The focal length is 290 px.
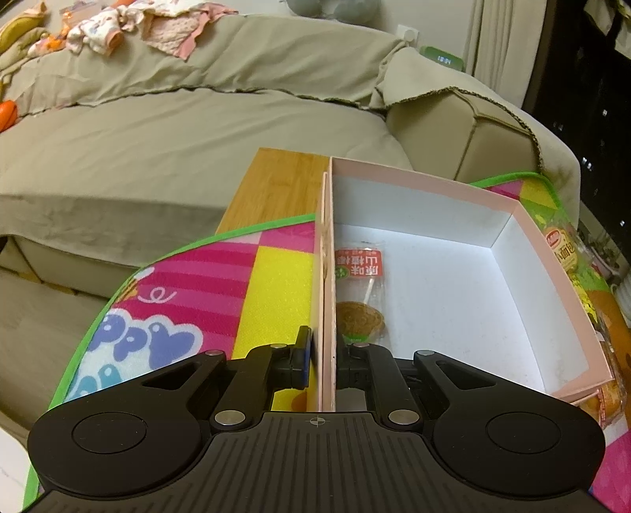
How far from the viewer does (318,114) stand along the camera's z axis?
0.705 meters

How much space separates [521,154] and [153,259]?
0.676 m

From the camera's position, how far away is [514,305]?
8.56 inches

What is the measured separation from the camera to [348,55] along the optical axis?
0.760m

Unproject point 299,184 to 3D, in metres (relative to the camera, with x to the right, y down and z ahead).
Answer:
(-0.019, -0.087, 0.330)

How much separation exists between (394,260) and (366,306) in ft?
0.208

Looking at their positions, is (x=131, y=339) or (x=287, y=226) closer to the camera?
(x=131, y=339)

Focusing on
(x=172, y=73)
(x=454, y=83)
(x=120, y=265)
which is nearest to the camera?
(x=454, y=83)

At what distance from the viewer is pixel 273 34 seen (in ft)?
2.372

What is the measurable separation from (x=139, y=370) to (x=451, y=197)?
27.0cm

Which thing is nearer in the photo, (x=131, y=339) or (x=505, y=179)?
(x=131, y=339)

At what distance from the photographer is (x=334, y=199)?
0.790 ft

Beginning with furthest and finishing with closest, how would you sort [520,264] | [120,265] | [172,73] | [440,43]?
1. [440,43]
2. [172,73]
3. [120,265]
4. [520,264]

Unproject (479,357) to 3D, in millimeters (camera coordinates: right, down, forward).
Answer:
(118, 70, 181)

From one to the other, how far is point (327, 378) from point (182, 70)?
105.7 cm

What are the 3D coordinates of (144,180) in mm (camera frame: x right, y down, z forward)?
(-303, -142, 446)

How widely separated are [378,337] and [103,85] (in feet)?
4.126

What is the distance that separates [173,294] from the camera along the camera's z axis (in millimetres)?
189

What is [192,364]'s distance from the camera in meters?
0.085

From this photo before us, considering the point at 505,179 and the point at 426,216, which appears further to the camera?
the point at 505,179

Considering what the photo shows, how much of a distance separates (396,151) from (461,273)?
0.470 metres

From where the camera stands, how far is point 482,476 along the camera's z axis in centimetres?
3.7

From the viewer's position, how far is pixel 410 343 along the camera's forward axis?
188mm
